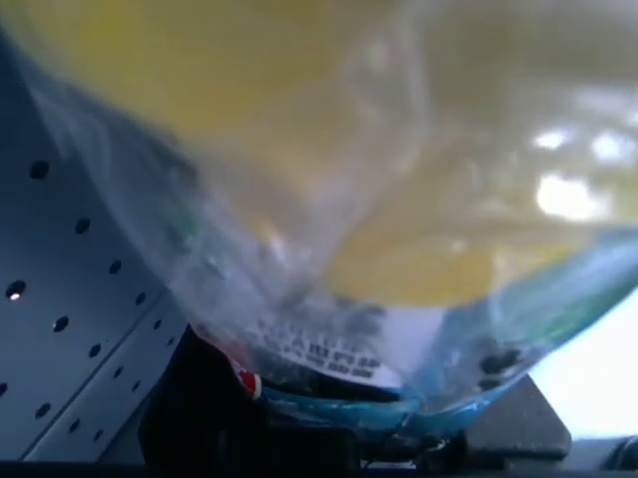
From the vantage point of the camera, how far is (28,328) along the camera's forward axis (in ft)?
0.397

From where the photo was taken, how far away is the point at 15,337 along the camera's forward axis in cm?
11.8

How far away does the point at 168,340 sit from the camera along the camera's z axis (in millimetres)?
201

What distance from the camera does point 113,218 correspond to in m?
0.131

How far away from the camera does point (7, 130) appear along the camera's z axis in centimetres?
9.2

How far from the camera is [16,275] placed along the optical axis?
0.358ft

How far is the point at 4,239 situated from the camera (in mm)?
102

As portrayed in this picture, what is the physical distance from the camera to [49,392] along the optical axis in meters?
0.141

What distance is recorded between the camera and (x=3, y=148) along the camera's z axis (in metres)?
0.092
